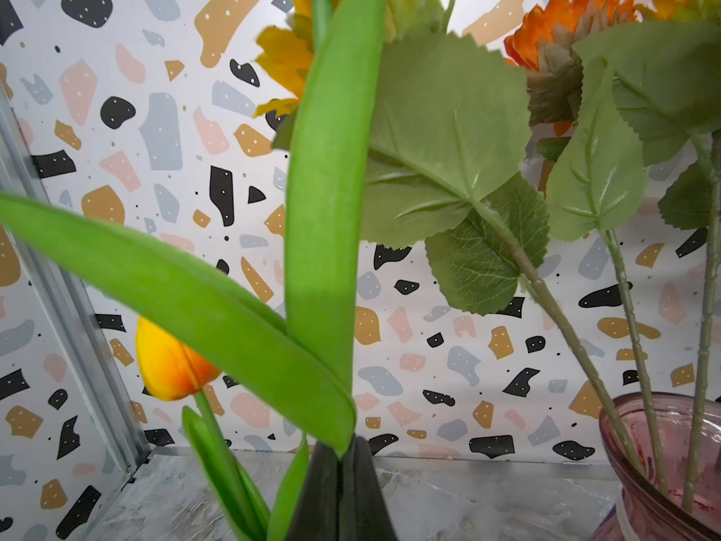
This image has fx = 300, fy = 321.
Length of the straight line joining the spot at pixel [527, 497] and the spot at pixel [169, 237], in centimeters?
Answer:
48.6 cm.
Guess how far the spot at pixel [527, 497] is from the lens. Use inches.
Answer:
13.8 in.
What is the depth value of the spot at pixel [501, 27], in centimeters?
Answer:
27.2 cm.
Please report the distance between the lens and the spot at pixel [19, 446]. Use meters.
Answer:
0.327 m.
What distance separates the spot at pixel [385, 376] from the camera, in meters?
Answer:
0.370 m.
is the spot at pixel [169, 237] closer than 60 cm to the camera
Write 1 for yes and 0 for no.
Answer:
1
